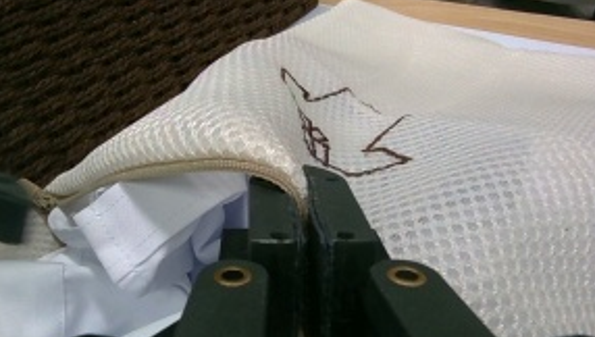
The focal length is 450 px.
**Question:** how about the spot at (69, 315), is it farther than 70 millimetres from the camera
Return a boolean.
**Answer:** true

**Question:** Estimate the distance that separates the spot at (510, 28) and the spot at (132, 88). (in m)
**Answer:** Close to 0.315 metres.

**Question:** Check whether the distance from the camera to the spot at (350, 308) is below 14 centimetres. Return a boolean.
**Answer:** true

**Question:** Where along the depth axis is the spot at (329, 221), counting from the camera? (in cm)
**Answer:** The spot at (329, 221) sits about 8.7 centimetres away.

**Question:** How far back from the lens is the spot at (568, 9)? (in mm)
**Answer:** It's 1623 millimetres away.

